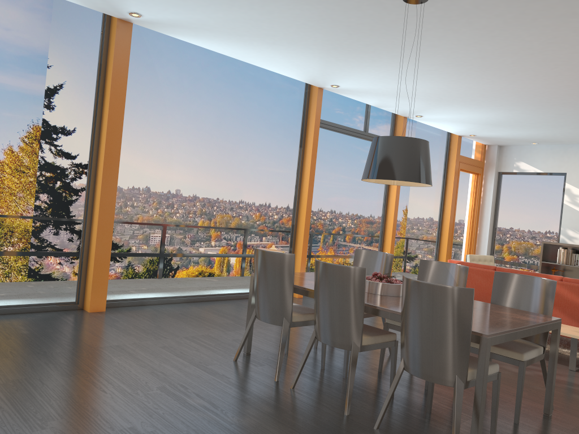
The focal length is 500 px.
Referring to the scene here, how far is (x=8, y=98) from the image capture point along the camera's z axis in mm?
4849

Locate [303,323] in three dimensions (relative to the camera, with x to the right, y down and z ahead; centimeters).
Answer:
(11, 89, 401)

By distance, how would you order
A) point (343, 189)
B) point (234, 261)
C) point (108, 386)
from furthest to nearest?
point (343, 189) → point (234, 261) → point (108, 386)

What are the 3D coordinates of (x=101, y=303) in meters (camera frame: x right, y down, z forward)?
(-2.03, 0.99, 5.43)

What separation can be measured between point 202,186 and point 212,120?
2.85 feet

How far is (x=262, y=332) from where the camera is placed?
5.22 meters

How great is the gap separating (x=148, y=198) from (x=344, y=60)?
2.86 metres

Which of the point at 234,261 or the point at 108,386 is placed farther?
the point at 234,261

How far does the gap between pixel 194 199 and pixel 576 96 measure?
5.17 metres

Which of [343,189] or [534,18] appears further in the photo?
[343,189]

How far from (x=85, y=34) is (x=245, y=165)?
2.53 meters

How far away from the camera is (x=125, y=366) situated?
3791 mm

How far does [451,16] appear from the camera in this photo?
4.44 meters

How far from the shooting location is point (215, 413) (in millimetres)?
3111

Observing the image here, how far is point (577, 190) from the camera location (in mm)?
9908

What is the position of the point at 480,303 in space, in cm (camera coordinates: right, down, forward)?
(150, 72, 395)

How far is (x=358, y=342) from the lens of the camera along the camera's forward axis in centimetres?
341

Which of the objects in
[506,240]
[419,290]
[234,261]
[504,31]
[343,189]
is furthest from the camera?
[506,240]

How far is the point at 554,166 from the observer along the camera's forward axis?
33.6ft

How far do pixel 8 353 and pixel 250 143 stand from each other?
4.02 metres

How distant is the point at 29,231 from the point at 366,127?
5486 millimetres

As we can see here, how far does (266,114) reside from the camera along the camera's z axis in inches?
278

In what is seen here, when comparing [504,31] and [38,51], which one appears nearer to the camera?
[504,31]
